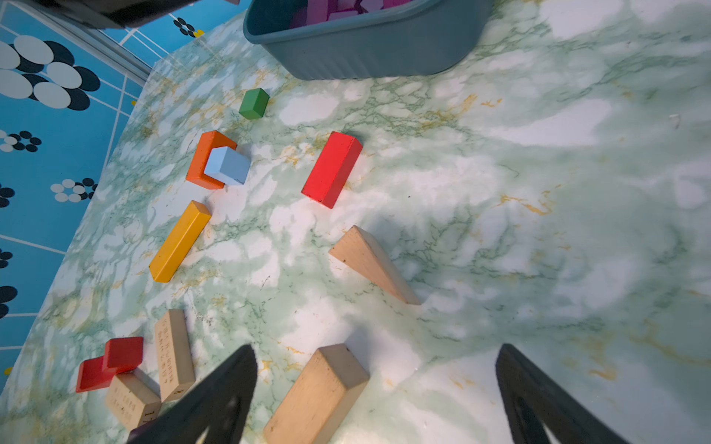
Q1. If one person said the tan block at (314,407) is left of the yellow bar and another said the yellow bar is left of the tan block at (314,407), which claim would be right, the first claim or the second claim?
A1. the second claim

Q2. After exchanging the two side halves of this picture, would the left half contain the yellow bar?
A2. no

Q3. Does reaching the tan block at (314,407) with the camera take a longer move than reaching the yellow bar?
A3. no

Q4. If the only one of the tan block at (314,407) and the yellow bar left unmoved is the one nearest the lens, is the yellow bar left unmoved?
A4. no

